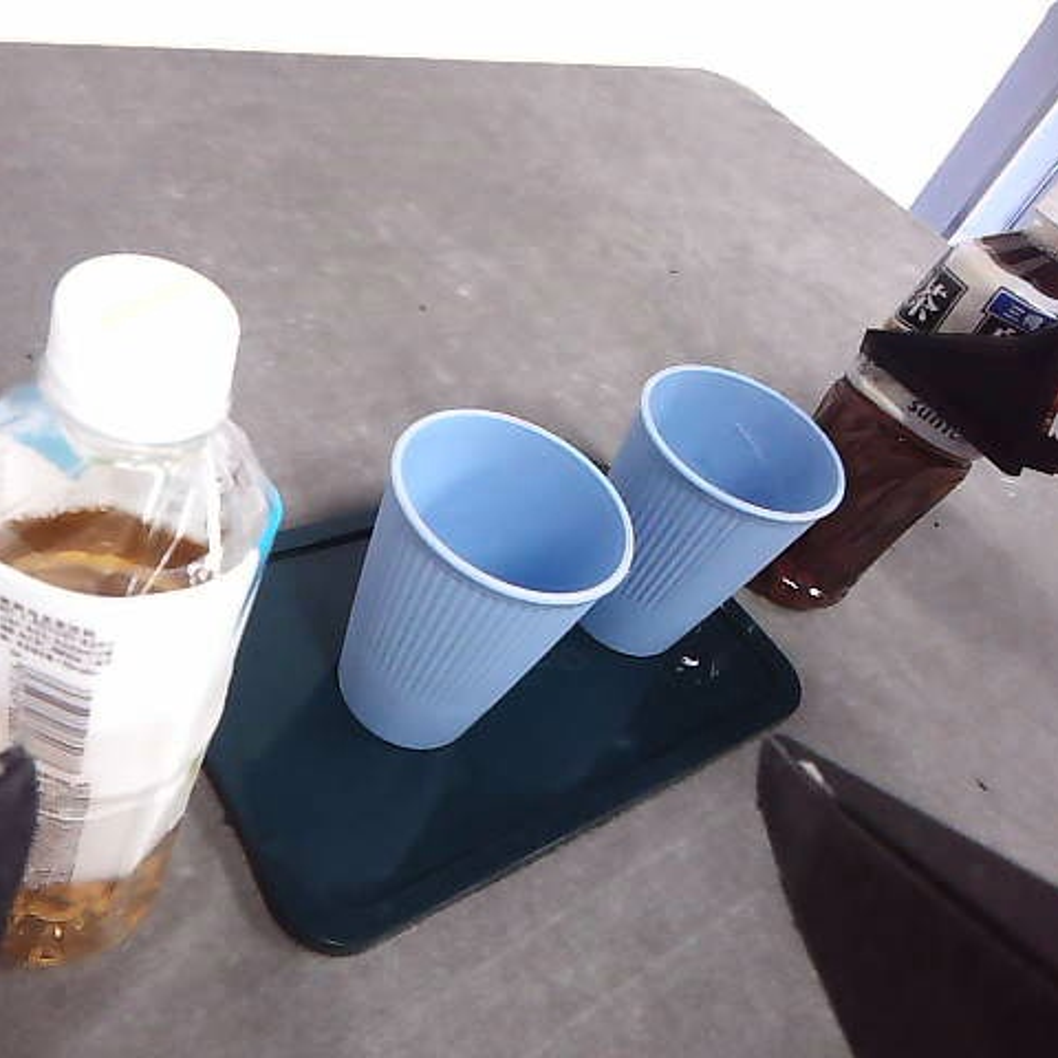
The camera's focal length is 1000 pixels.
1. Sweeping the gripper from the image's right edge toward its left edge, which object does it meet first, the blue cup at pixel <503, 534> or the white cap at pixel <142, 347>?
The blue cup
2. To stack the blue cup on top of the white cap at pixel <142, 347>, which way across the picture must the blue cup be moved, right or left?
Left
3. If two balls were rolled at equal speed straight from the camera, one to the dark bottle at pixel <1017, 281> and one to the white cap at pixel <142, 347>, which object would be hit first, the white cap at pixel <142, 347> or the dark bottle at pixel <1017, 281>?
The white cap
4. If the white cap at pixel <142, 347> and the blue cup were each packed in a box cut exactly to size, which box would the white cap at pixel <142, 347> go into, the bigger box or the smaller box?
The smaller box
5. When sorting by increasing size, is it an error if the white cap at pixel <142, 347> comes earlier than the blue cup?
No
